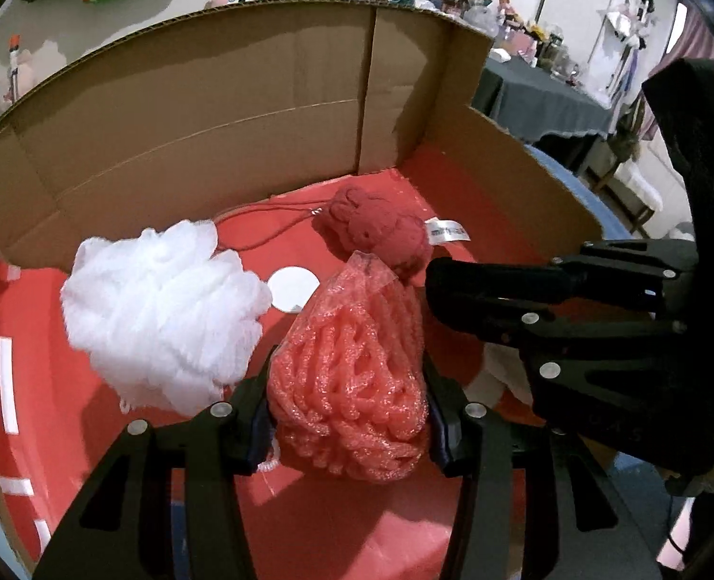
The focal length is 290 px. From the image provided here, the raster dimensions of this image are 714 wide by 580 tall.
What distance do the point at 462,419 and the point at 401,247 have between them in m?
0.110

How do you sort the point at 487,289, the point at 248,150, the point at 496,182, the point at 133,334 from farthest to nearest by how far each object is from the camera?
the point at 496,182
the point at 248,150
the point at 487,289
the point at 133,334

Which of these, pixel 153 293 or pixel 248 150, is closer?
pixel 153 293

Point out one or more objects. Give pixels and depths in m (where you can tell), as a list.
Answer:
- white mesh pouf [159,317]
- cardboard box [254,117]: 0.142 m
- dark red plush toy [378,232]: 0.165 m

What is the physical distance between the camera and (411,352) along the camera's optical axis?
0.296 feet

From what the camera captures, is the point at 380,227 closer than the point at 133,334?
No

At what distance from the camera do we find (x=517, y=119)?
1.942 ft

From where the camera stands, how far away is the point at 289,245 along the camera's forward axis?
0.182 metres

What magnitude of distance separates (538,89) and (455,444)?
0.851 meters

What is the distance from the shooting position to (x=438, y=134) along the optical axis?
0.210 meters

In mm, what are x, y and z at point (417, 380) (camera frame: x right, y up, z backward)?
(18, -27, -84)

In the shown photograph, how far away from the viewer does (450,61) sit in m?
0.158

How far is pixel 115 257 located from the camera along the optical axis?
0.283ft

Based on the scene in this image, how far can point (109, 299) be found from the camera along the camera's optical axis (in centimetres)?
7.7

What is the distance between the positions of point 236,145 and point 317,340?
13.5 cm

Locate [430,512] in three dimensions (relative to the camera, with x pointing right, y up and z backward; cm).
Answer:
(3.8, -11.1, -11.2)

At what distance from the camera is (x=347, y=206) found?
17.1 centimetres

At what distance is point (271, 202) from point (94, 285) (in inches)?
5.51
